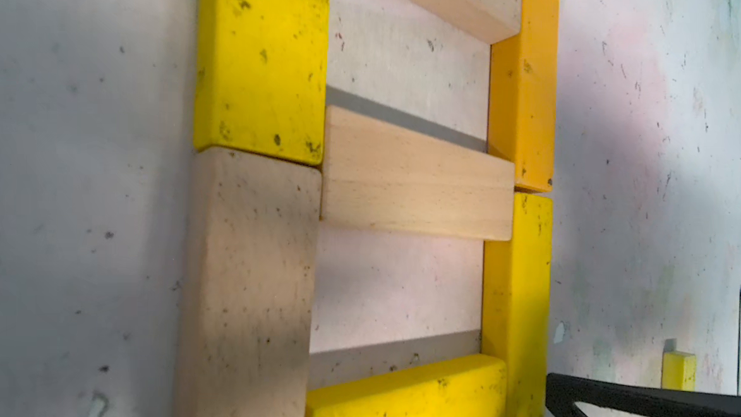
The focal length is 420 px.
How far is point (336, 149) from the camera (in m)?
0.114
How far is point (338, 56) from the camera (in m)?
0.130
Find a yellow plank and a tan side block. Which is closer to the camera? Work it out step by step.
Yellow plank: at (521, 58), depth ≈ 16.9 cm
Tan side block: at (251, 223), depth ≈ 9.9 cm
Compare the depths: 9.9 < 16.9
Closer: tan side block
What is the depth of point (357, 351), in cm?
13.7
